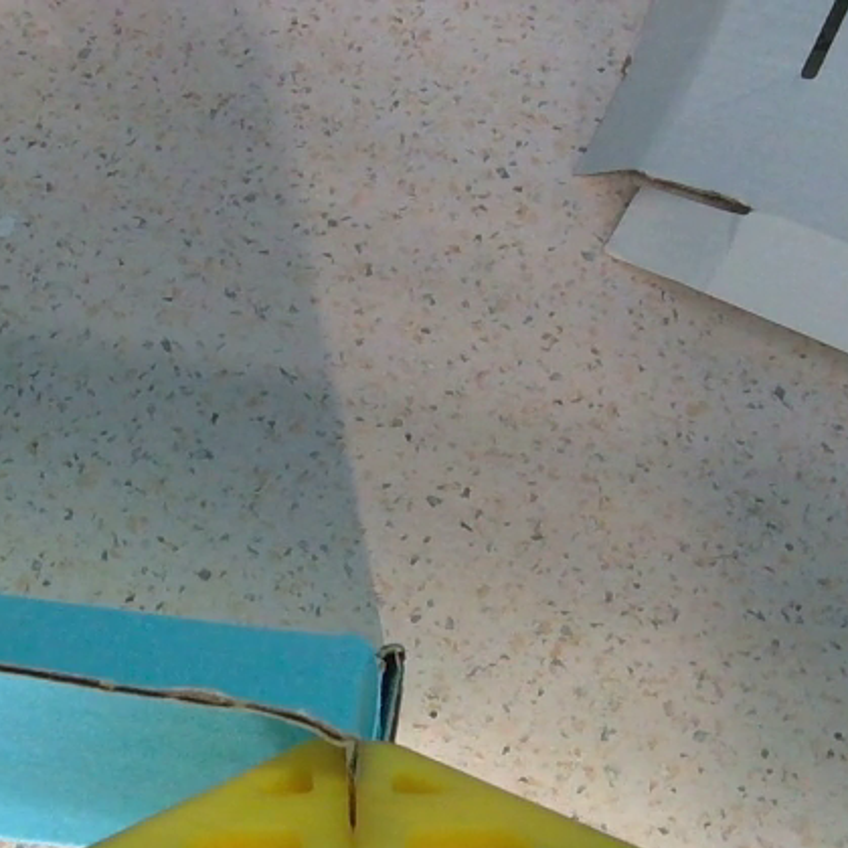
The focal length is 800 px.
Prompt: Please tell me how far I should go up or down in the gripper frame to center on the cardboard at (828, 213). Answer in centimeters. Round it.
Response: You'd move 4 centimeters up.

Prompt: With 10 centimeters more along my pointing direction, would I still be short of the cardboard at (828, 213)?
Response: yes

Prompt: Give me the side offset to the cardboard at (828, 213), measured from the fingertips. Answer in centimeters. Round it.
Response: Looks like 14 centimeters right.

